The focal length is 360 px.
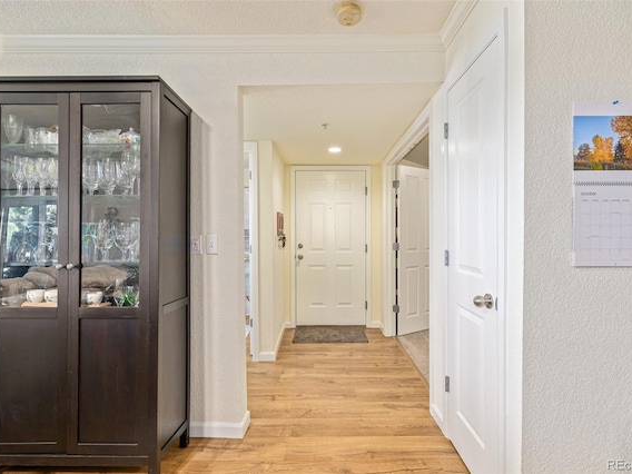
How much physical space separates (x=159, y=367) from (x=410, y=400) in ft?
5.76

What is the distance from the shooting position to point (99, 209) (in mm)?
1838

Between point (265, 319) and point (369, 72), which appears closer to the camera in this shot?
point (369, 72)

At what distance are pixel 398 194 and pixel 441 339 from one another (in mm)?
2268

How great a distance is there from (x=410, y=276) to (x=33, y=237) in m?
3.56

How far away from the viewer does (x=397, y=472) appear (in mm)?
1835

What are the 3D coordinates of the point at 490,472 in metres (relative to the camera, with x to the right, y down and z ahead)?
(0.76, 1.03, 1.57)

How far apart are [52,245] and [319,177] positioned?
10.7 ft

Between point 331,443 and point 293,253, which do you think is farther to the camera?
point 293,253

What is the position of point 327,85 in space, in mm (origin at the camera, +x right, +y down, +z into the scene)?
(72, -911, 2182)

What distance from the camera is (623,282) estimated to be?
4.42 ft

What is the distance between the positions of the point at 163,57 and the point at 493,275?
2.16m

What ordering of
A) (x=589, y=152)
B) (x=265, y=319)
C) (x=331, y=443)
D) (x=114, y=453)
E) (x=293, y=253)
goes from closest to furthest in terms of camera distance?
(x=589, y=152), (x=114, y=453), (x=331, y=443), (x=265, y=319), (x=293, y=253)

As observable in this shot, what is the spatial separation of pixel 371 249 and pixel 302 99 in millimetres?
2643

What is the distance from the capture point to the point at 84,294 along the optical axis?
1.80 meters

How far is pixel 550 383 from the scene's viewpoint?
53.3 inches

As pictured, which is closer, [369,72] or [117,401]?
[117,401]

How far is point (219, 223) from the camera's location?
2175mm

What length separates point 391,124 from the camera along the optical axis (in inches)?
115

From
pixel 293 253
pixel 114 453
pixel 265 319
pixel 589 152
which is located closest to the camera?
pixel 589 152

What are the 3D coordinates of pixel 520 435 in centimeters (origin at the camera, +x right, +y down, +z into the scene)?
(77, 75, 136)

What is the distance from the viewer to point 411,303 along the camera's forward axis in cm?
434

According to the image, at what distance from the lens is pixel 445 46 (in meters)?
2.10
